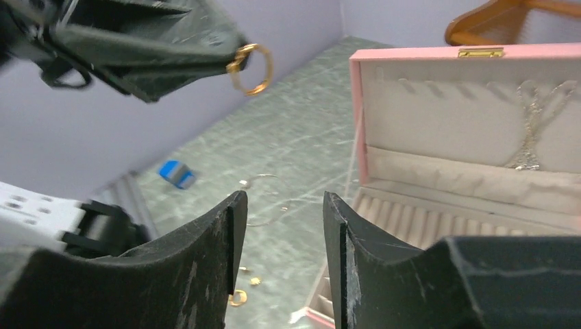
how far till the fingertips are even with the box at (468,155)
Answer in centimetres.
Answer:
12 cm more.
Estimate the left/right move needed to align the gripper with the box. Answer in centimetres.
Answer:
It's 19 cm right.
